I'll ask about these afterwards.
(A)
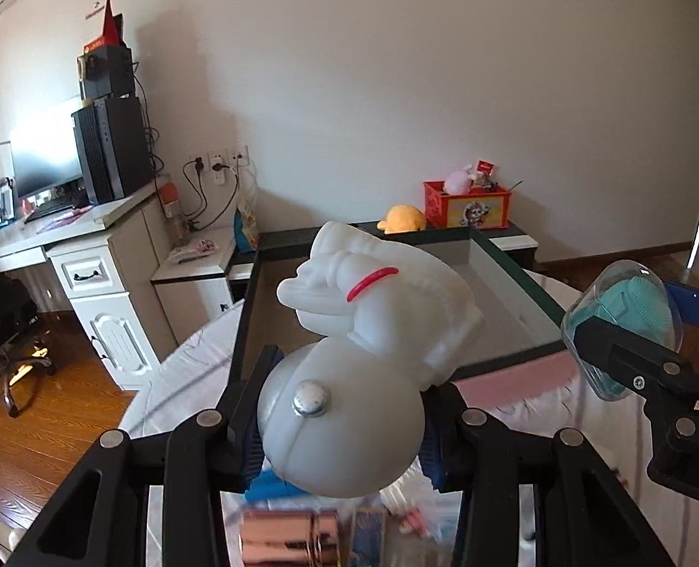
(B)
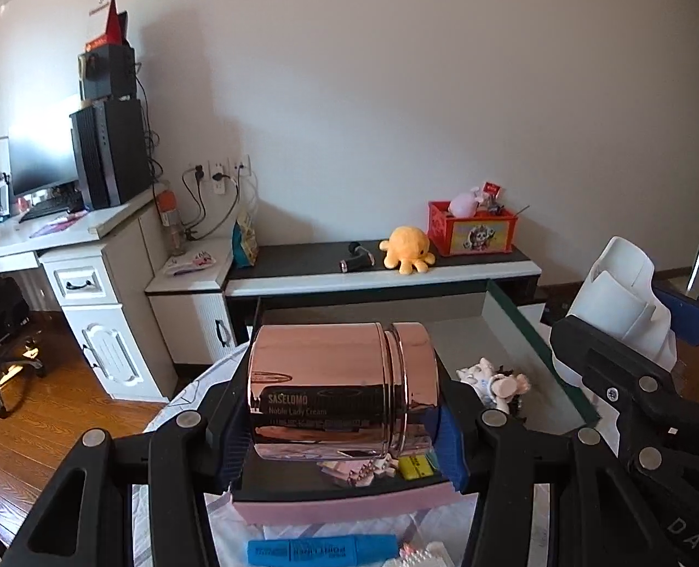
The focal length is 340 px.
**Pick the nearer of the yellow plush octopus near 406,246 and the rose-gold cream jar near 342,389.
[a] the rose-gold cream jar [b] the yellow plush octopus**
a

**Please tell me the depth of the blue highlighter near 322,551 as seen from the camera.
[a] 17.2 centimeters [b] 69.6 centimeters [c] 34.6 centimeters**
a

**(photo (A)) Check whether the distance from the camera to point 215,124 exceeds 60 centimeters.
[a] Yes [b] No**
a

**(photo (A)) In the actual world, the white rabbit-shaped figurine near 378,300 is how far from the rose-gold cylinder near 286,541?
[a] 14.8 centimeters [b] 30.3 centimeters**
a

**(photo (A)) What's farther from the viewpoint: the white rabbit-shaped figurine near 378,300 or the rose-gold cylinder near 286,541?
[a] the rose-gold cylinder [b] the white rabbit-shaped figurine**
a

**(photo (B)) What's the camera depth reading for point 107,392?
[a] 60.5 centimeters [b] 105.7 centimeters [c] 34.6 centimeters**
b

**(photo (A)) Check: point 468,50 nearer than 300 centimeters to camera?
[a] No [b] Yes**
b

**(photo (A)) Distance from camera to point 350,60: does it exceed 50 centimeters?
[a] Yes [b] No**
a

